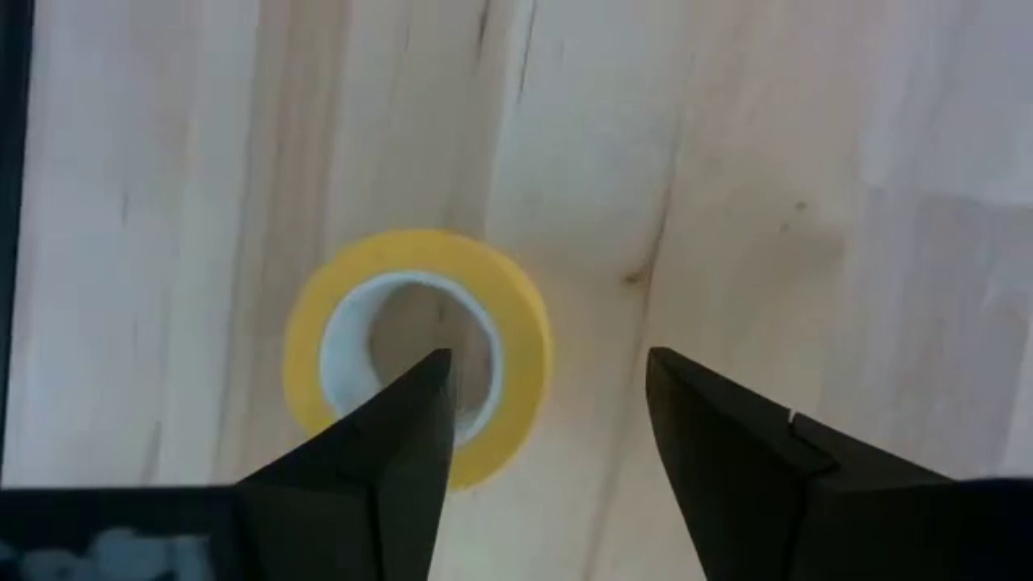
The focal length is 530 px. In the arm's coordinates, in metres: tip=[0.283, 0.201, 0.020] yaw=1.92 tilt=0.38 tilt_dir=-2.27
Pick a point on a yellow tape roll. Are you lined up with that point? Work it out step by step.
Yellow tape roll: pixel (525, 352)
Going straight down, the gripper lands at: (576, 357)
Error right in the picture ~ -0.009 m
Error up in the picture ~ 0.003 m
Picture right, in the arm's axes = (cos(yaw), sin(yaw)) = (cos(1.92), sin(1.92)) = (-0.342, 0.940)
Picture up, in the arm's axes = (-sin(yaw), cos(yaw)) = (-0.940, -0.342)
Move = error right * picture right + error up * picture up = -0.009 * (-0.342, 0.940) + 0.003 * (-0.940, -0.342) = (0.000, -0.009) m
New position = tip + move = (0.283, 0.201) + (0.000, -0.009) = (0.283, 0.192) m
Distance to move = sqrt(0.000**2 + (-0.009)**2) = 0.009 m
Lined up (within 0.02 m)? 0.009 < 0.02, so yes
